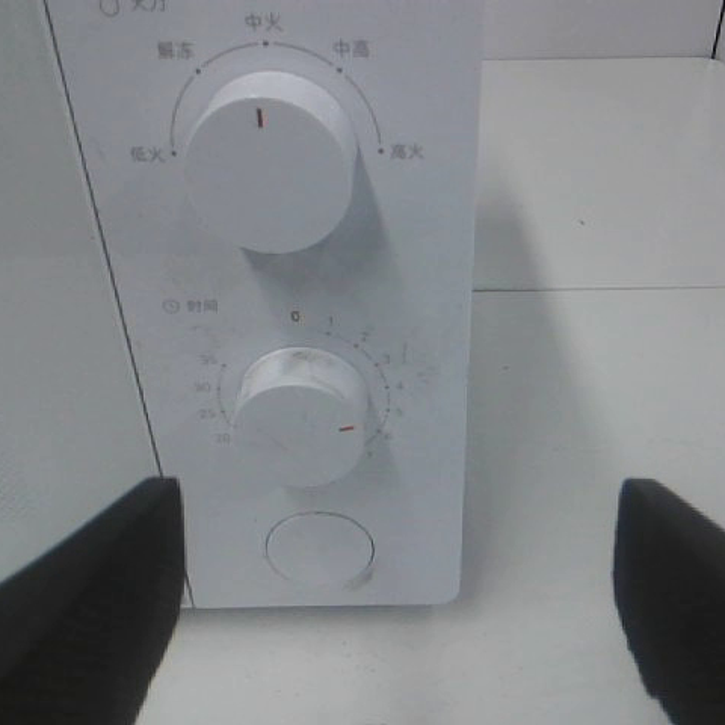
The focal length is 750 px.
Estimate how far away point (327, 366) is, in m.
0.20
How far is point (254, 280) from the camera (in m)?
0.20
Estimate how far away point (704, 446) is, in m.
0.36
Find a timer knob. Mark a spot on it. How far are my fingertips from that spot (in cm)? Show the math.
Where the fingertips would meet: at (403, 530), depth: about 12.0 cm
Timer knob: at (304, 416), depth: about 19.9 cm
Forward = object depth - fingertip depth = 19.9 - 12.0 = 7.9 cm
Right of the fingertips: about -2.6 cm
Down from the fingertips: about -1.0 cm
Total distance = sqrt(forward^2 + right^2 + down^2) = sqrt(7.9^2 + (-2.6)^2 + (-1.0)^2) = 8.4 cm
